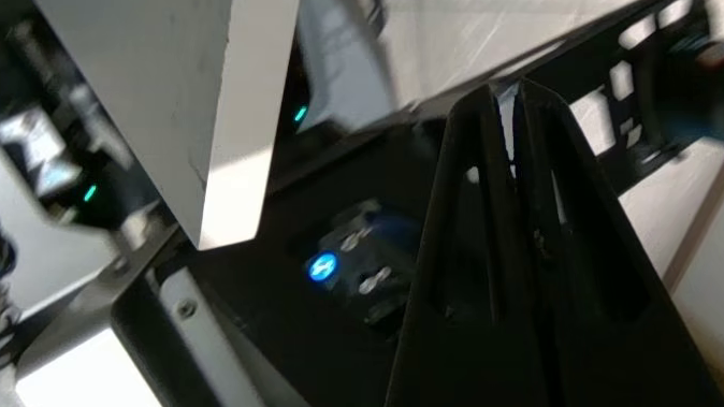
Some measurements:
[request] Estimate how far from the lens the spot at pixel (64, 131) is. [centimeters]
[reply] 81.2 centimeters.
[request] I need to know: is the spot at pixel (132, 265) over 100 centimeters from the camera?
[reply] No.
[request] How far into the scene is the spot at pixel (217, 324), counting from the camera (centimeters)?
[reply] 43.6 centimeters.
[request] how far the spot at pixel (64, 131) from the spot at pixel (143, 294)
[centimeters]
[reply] 45.4 centimeters.
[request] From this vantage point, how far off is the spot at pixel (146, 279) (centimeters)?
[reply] 43.2 centimeters.
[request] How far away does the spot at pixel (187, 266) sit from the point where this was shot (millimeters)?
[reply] 421 millimeters.
